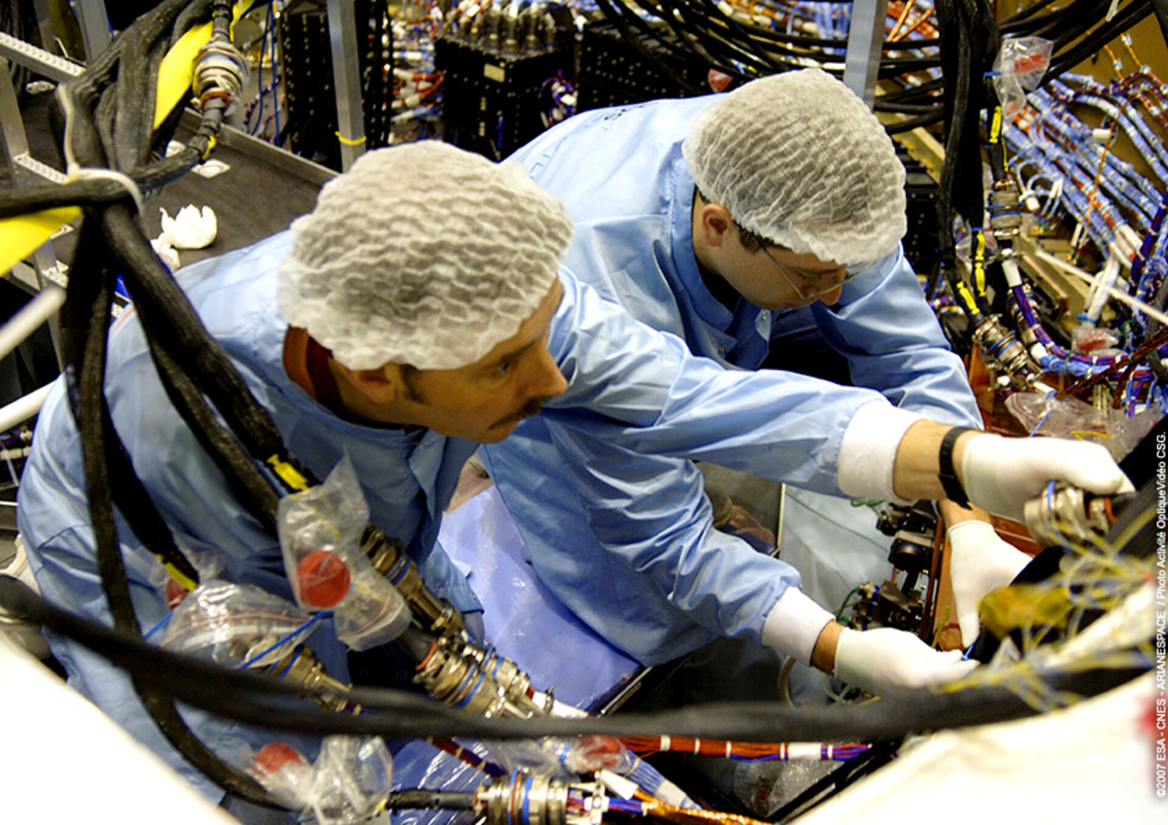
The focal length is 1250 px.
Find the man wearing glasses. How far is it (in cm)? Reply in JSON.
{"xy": [732, 298], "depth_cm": 176.6}
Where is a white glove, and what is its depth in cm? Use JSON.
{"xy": [1033, 469], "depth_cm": 112.1}
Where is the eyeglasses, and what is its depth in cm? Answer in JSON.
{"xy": [825, 290], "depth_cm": 161.9}
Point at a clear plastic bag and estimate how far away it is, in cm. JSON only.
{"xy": [337, 560], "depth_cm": 112.6}
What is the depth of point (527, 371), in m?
1.214
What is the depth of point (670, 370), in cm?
141.7
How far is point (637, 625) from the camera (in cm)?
170.3
